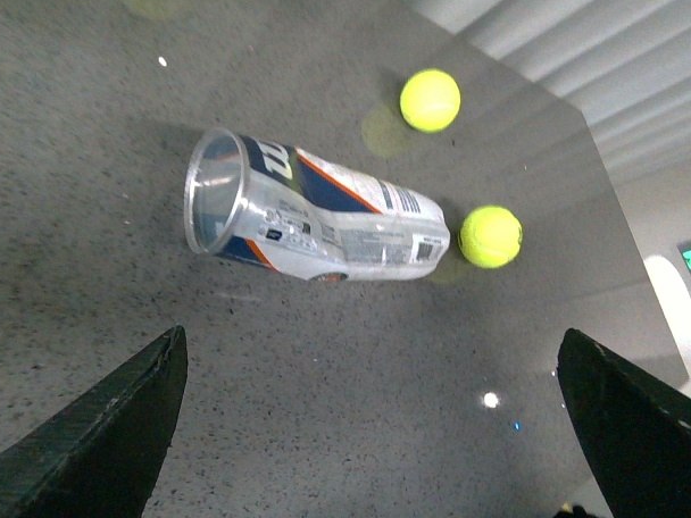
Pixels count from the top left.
* **the tennis ball at [430, 97] lateral offset:** Right: 4.1 in.
* **range to the tennis ball at [430, 97]:** 19.4 in.
